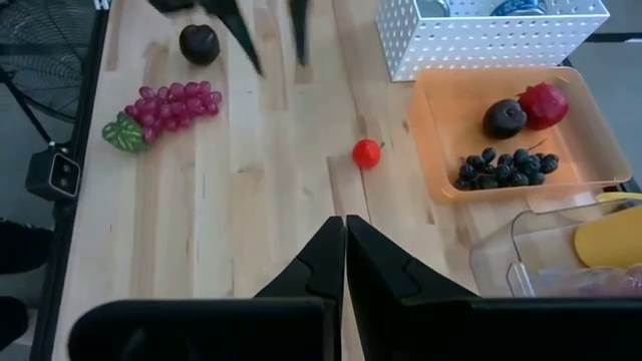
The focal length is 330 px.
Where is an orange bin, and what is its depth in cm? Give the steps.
Pixel: (455, 91)
Edge pixels: (414, 137), (608, 127)
Size in pixels = √((608 − 414)² + (137 − 127)²) = 194 px
Actual size ≈ 26.8 cm
Distance from the camera = focal length × actual size ÷ size in pixels = 330 × 26.8 ÷ 194 = 45.6 cm
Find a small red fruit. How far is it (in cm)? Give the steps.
Pixel: (366, 151)
Edge pixels: (352, 153), (380, 153)
Size in pixels = 380 − 352 = 28 px
Actual size ≈ 3.7 cm
Distance from the camera = focal length × actual size ÷ size in pixels = 330 × 3.7 ÷ 28 = 43.6 cm
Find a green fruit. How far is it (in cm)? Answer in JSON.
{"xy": [123, 130], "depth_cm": 40.0}
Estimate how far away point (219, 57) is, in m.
0.512
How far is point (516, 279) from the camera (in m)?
0.328
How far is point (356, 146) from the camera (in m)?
0.437
